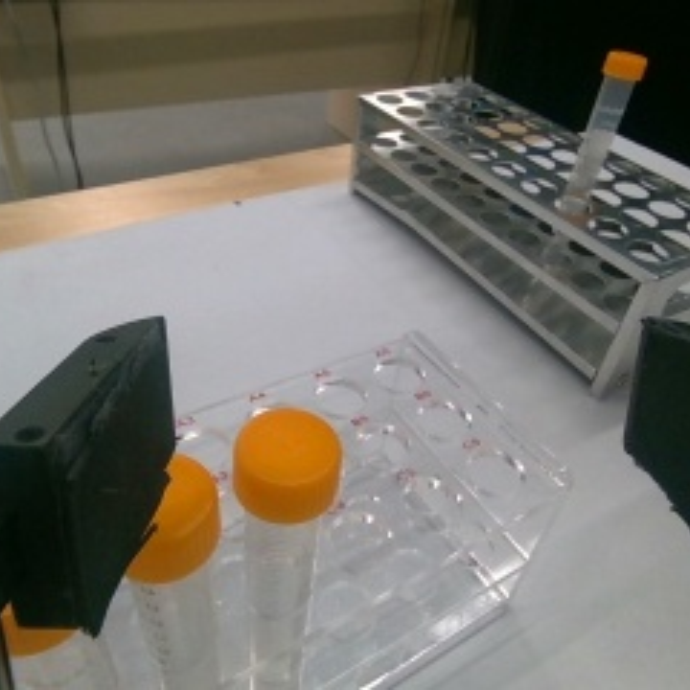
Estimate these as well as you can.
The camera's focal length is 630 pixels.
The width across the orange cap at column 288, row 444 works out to 2 cm.
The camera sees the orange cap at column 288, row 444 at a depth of 12 cm.
